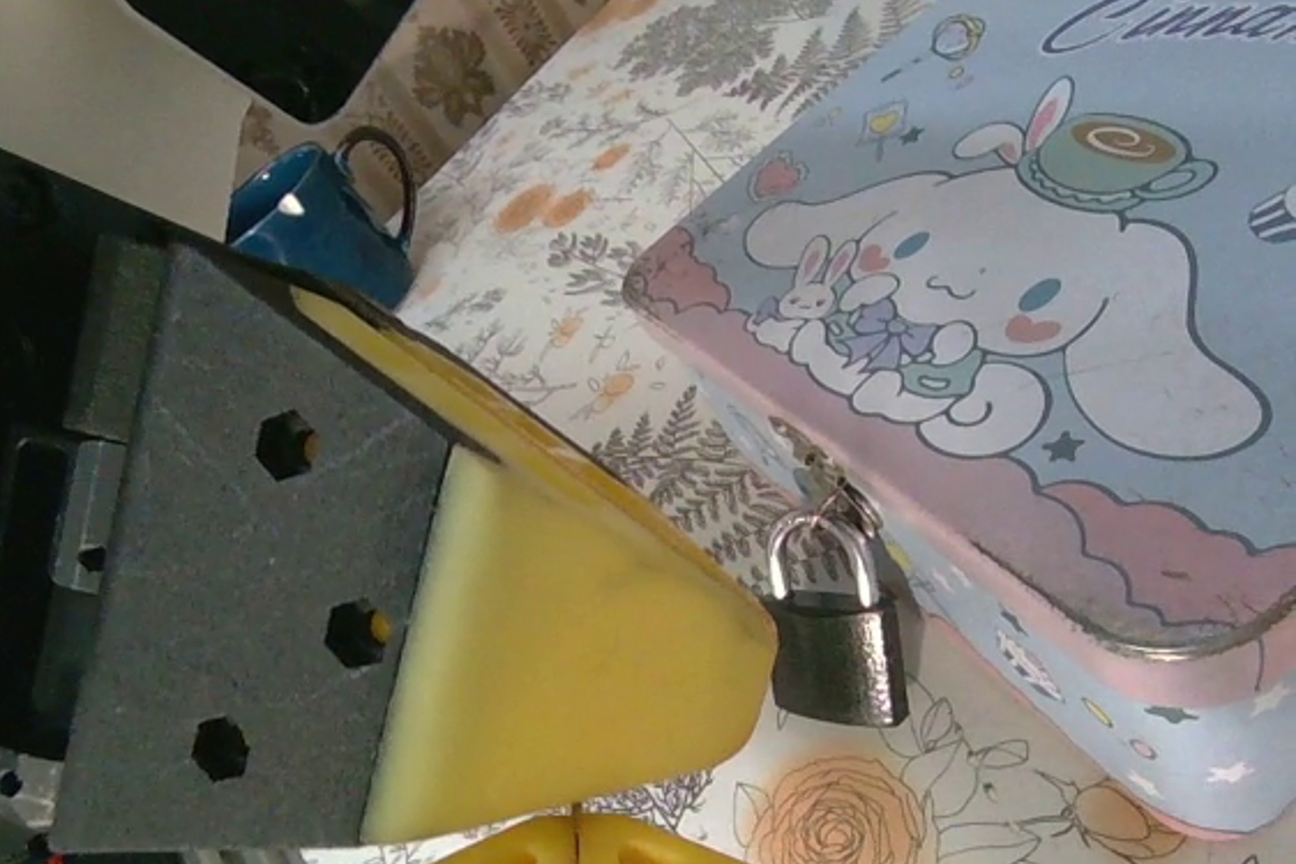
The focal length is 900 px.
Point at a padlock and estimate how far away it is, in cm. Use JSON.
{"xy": [838, 669], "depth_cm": 20.0}
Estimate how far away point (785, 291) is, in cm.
20.1
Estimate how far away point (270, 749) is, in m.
0.08
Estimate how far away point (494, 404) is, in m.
0.11
